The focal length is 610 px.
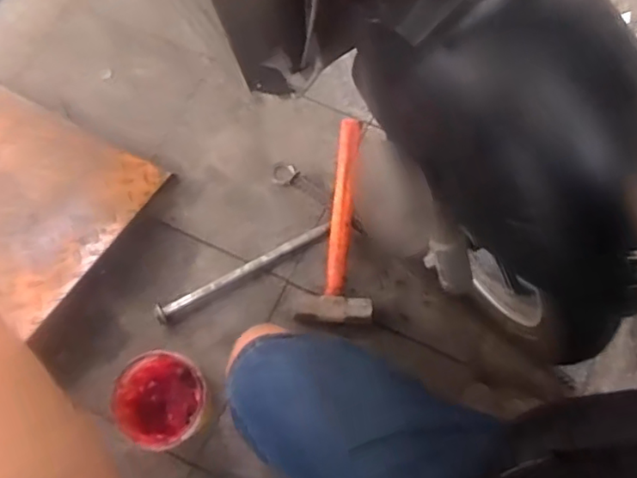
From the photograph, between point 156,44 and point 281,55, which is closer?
point 281,55

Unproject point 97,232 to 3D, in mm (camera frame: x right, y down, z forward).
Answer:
(-331, -10, 922)

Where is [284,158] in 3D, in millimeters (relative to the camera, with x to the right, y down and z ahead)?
(-57, -134, 1014)

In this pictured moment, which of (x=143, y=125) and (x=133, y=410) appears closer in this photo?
(x=133, y=410)

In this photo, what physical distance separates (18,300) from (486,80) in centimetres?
64.9

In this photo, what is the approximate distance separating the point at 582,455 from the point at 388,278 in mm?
570

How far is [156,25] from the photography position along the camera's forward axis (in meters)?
1.032

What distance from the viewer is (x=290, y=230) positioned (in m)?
0.970

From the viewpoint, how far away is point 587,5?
1.472ft

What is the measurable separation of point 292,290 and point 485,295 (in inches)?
11.33

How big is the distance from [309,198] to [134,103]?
13.24 inches

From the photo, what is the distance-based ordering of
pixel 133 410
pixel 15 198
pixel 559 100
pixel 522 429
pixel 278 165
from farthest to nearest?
pixel 278 165 > pixel 15 198 > pixel 133 410 > pixel 522 429 > pixel 559 100

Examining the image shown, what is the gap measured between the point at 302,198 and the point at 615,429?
634 millimetres

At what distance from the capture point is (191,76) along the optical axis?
1.011 m

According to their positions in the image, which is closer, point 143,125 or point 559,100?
point 559,100

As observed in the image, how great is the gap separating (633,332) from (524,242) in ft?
1.630

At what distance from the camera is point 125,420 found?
806 millimetres

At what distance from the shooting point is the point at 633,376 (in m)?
0.861

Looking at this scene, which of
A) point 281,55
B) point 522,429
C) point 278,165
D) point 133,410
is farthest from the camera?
point 278,165

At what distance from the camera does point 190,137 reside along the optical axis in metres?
1.008

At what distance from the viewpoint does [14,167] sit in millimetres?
934

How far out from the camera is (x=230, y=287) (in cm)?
91.3

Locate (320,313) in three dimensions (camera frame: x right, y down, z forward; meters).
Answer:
(0.003, 0.107, 0.877)
